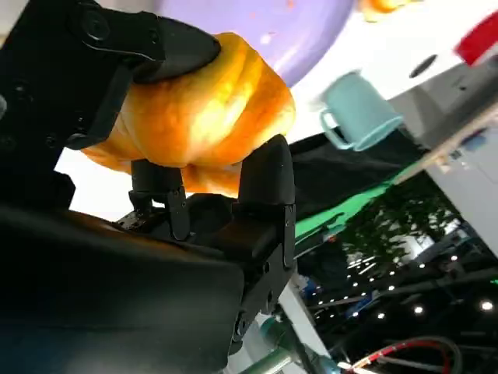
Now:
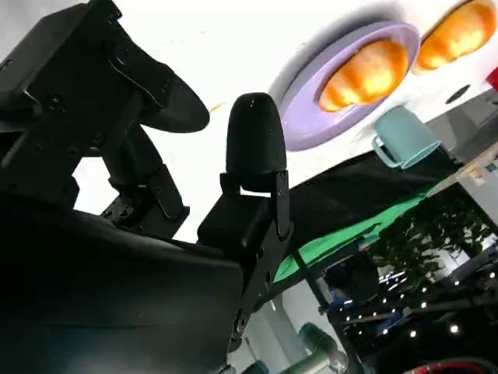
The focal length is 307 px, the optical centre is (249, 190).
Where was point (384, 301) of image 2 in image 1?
[355, 284]
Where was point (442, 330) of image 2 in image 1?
[407, 311]
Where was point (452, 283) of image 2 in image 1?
[417, 266]
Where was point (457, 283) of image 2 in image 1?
[422, 266]
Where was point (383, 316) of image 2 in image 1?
[354, 299]
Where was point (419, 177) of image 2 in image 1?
[383, 164]
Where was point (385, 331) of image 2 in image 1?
[355, 314]
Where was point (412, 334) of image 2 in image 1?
[380, 316]
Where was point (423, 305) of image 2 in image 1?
[391, 288]
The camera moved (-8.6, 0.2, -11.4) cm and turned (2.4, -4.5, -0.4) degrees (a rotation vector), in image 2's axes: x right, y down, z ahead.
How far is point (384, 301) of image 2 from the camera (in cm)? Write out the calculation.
Match in image 1: (355, 284)
Lens distortion: small
Corrected for the turn = (355, 284) rotated by (-2.4, 4.5, 0.4) degrees = (384, 302)
Disparity in y = 302 - 301 = 1 px, too small to triangulate
Depth ≈ 529.2 cm
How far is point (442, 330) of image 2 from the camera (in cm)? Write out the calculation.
Match in image 1: (407, 311)
Lens distortion: small
Corrected for the turn = (407, 311) rotated by (-2.4, 4.5, 0.4) degrees = (441, 333)
Disparity in y = 333 - 330 = 3 px, too small to triangulate
Depth ≈ 489.1 cm
